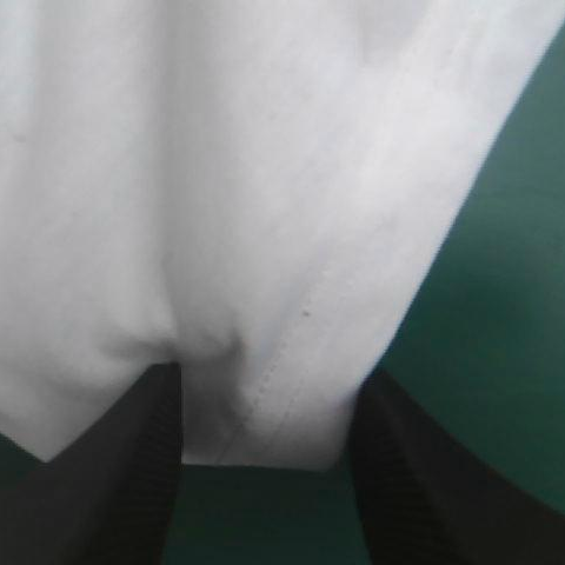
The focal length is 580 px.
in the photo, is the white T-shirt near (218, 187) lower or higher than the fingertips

higher

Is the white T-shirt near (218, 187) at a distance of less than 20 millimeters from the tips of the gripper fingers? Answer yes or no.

no

